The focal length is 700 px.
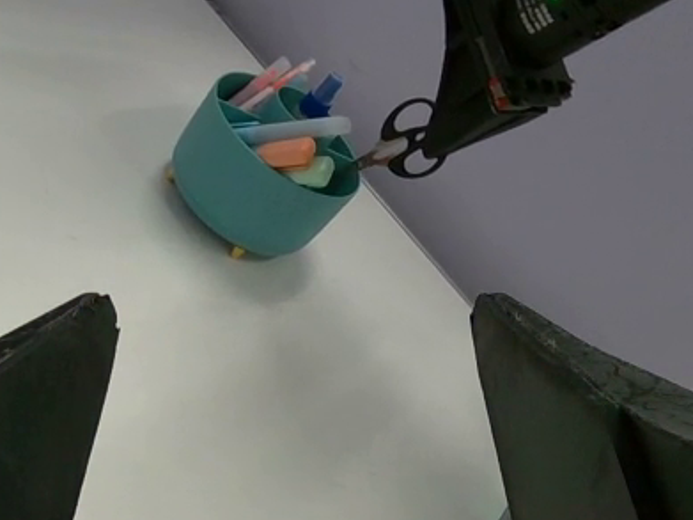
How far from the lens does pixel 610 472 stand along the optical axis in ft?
0.272

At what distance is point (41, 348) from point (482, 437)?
578 mm

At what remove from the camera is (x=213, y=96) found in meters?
0.533

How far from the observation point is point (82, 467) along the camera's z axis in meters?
0.129

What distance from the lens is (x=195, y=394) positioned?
453 mm

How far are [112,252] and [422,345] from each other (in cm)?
32.0

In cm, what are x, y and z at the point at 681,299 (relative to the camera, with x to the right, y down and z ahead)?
(35.7, 4.1, 75.3)

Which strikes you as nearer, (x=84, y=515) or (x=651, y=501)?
(x=651, y=501)

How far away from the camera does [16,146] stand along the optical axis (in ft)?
1.615

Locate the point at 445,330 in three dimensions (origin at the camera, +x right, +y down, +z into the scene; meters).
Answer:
(0.102, 0.073, 0.729)

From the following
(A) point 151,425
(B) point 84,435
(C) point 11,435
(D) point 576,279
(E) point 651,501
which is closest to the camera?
(E) point 651,501

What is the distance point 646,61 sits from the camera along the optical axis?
724 mm

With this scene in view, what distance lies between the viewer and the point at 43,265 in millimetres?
439

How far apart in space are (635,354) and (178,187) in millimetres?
533

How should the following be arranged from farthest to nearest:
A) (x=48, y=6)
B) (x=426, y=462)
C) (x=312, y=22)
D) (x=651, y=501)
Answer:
(x=312, y=22)
(x=48, y=6)
(x=426, y=462)
(x=651, y=501)

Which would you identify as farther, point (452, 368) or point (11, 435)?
point (452, 368)

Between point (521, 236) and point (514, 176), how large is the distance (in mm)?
71

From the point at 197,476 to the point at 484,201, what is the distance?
53.4 cm

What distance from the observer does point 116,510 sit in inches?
14.38

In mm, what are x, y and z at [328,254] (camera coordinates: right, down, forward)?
(-18, -6, 677)

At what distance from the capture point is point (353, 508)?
1.569 ft

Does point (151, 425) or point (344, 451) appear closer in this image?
point (151, 425)

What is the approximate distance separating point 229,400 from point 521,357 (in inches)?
14.79
